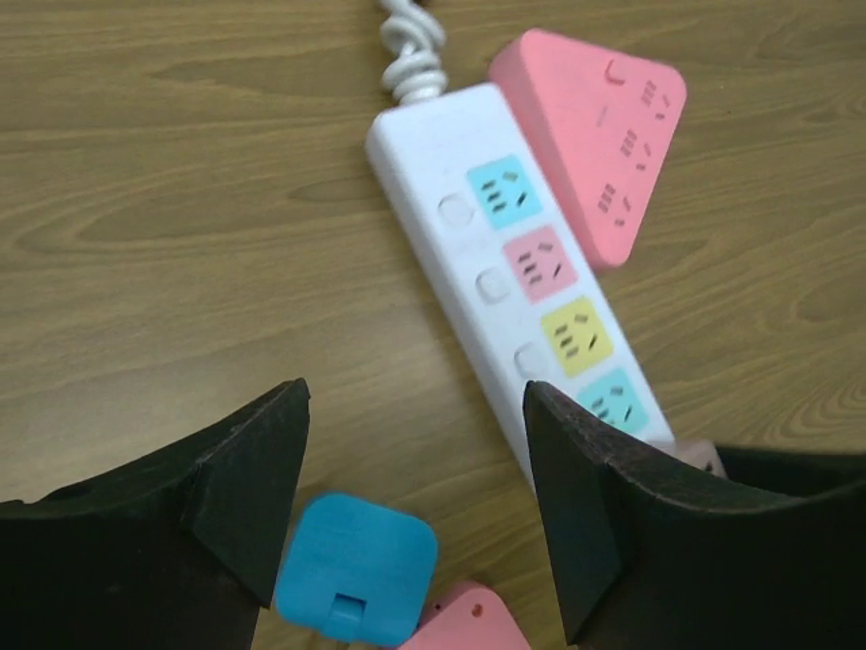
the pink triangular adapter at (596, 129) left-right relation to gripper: Right.
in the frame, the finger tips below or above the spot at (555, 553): Above.
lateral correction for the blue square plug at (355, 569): Left: 0.030 m.
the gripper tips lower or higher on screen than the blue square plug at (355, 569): Higher.
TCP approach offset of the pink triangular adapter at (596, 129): 0.194 m.
